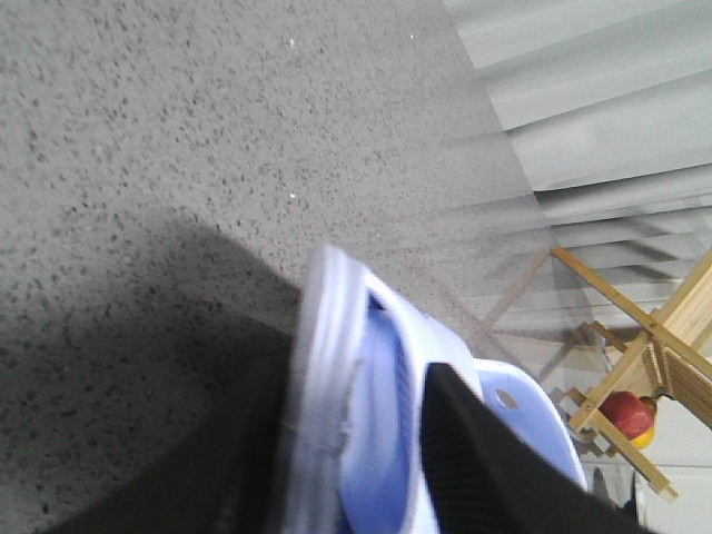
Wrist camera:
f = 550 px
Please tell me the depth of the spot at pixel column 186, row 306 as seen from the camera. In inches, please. 7.6 in
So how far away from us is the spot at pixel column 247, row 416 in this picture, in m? 0.089 m
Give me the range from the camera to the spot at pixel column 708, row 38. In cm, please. 57.0 cm
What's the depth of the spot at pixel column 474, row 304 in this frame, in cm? 50.0 cm
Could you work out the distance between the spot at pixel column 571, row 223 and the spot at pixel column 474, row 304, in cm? 58.1 cm
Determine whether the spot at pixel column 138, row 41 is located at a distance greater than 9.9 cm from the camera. yes
